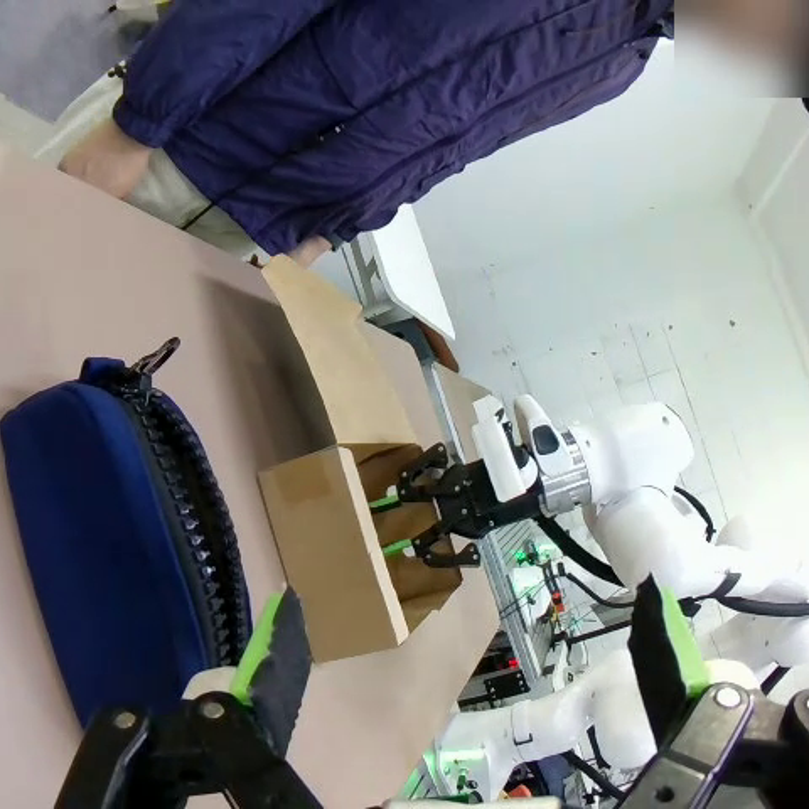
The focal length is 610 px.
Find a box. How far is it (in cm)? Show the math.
Pixel: (366, 599)
Edge pixels: (276, 260), (395, 645)
Apparent size = √((395 − 276)² + (645 − 260)²) = 403 px
Physical size ≈ 36.6 cm
Depth = focal length × physical size / apparent size = 610 × 36.6 / 403 = 55.4 cm
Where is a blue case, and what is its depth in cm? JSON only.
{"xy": [122, 514], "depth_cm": 27.4}
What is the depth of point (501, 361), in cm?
366.0
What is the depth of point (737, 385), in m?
3.303
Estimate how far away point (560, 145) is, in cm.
241.8
